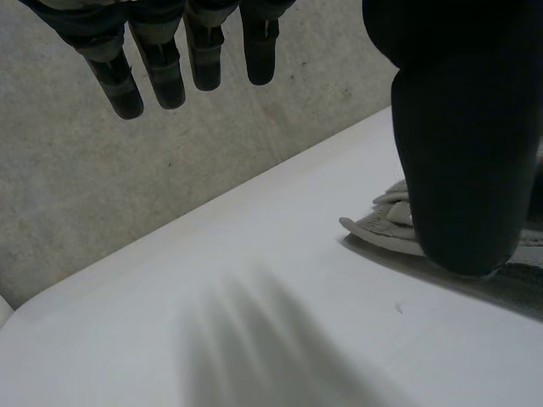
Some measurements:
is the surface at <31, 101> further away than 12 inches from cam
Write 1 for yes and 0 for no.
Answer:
1
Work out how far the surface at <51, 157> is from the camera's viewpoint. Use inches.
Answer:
It's about 22.6 inches away.
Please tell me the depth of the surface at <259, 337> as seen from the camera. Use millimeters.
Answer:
About 239 millimeters from the camera.
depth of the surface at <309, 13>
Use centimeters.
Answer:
68.9 centimeters or so.
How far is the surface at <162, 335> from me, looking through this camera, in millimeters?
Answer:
Approximately 294 millimeters.
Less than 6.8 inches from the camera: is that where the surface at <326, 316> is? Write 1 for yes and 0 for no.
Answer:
0
